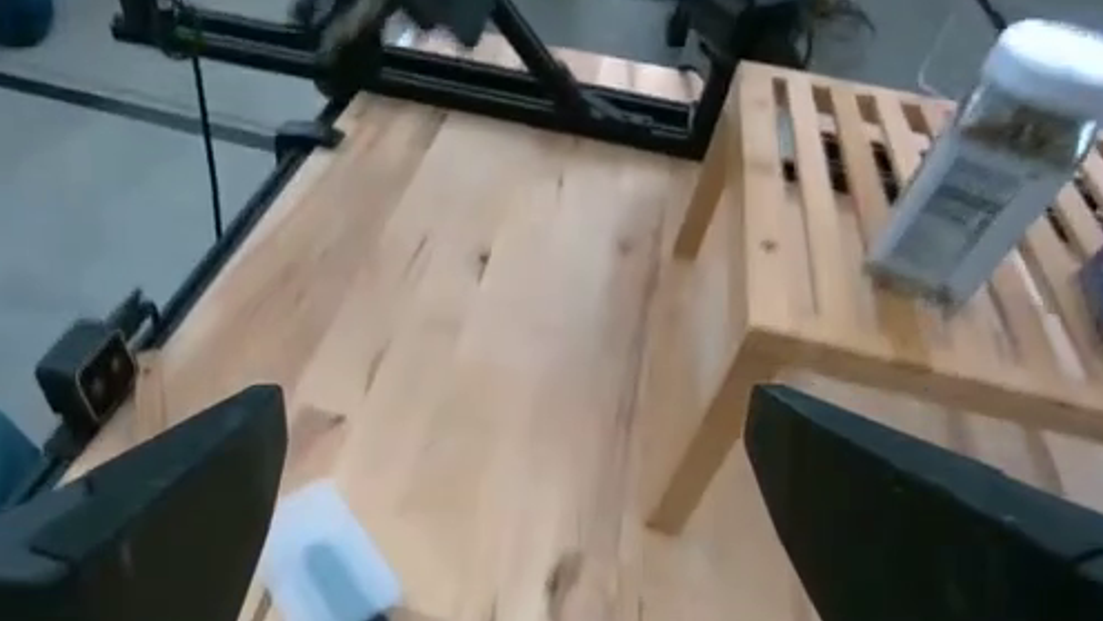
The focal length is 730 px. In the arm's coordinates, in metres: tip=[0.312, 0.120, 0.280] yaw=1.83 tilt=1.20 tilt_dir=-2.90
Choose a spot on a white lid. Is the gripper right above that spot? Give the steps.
White lid: at (1070, 70)
Where the gripper would land: below the picture
Error right in the picture ≈ 0.195 m
Error up in the picture ≈ 0.162 m
Picture right, in the arm's axes = (cos(yaw), sin(yaw)) = (cos(1.83), sin(1.83)) = (-0.256, 0.967)
Picture up, in the arm's axes = (-sin(yaw), cos(yaw)) = (-0.967, -0.256)
Move = error right × picture right + error up × picture up = 0.195 × (-0.256, 0.967) + 0.162 × (-0.967, -0.256) = (-0.207, 0.147) m
Goal = tip + move = (0.312, 0.120) + (-0.207, 0.147) = (0.105, 0.267) m
Distance to move = √((-0.207)² + 0.147²) = 0.254 m
Lined up (within 0.02 m)? 0.254 ≥ 0.02, so no
